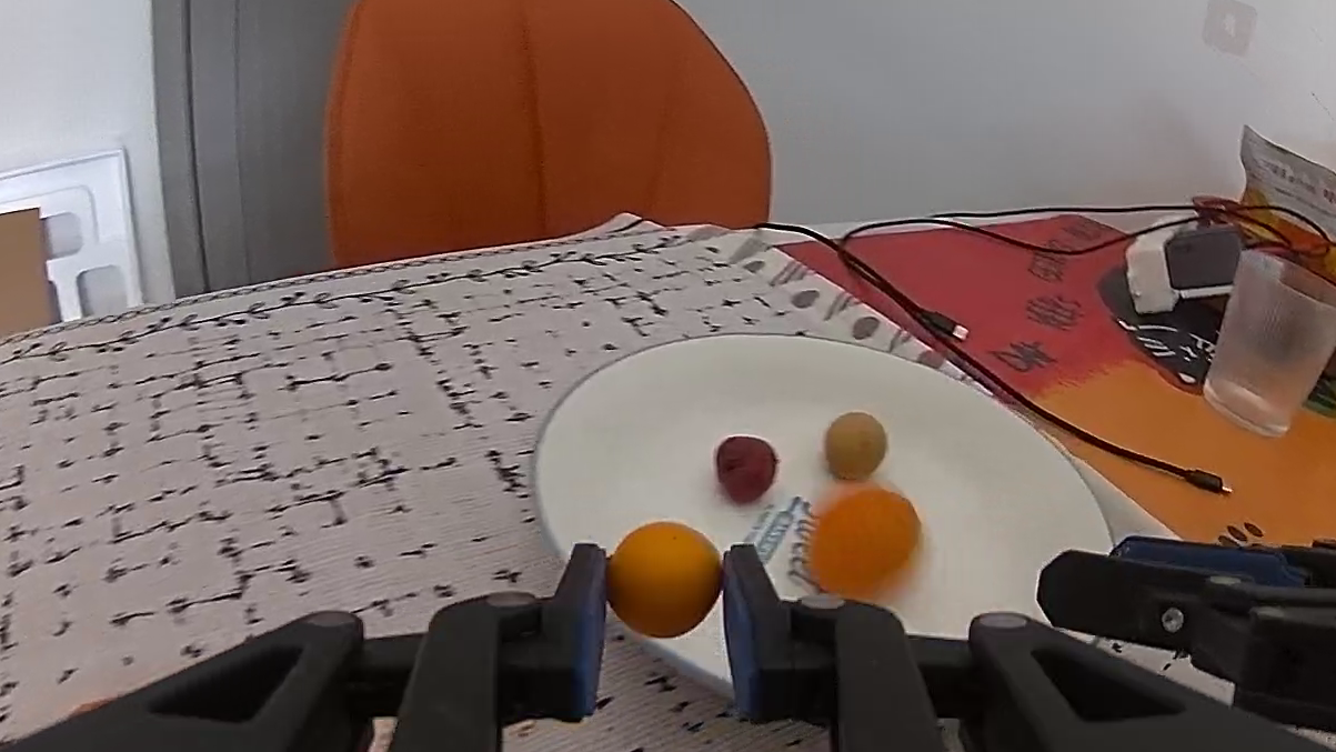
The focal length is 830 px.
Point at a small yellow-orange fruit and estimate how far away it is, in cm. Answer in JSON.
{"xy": [665, 580], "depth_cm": 13.4}
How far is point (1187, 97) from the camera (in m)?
0.683
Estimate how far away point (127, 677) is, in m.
0.195
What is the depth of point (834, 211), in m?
1.156
